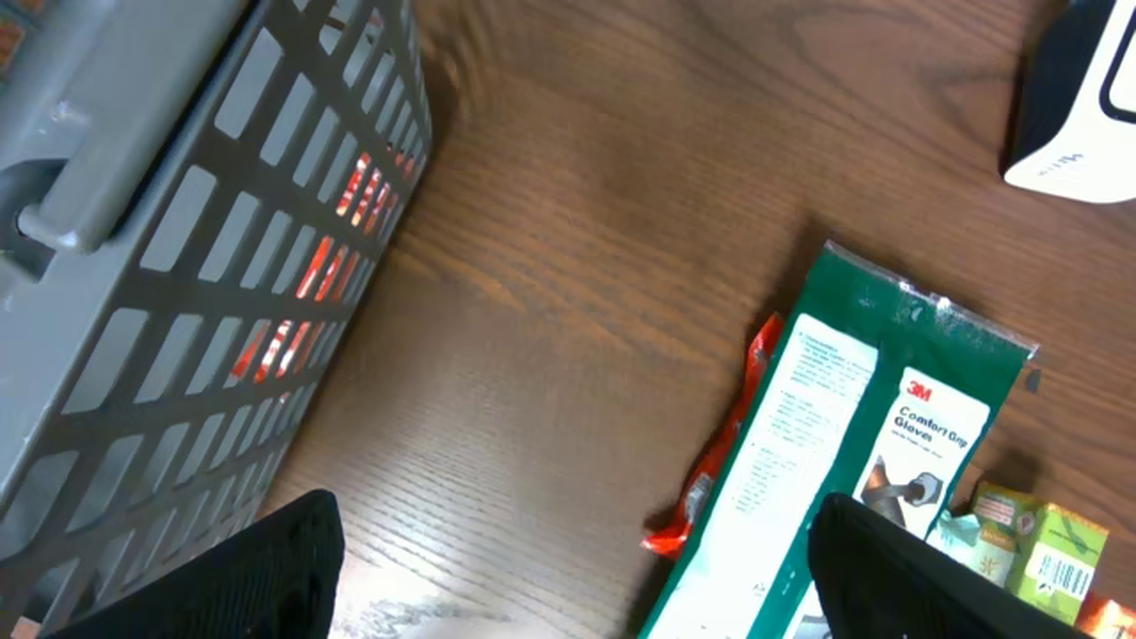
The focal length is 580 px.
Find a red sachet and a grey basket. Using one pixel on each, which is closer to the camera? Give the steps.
Red sachet: pixel (664, 542), depth ~ 35.2 cm
Grey basket: pixel (174, 318), depth ~ 14.8 cm
Comparison: 14.8 < 35.2
Closer: grey basket
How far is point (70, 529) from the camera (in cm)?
14.6
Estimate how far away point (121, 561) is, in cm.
17.8
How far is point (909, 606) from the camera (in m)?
0.069
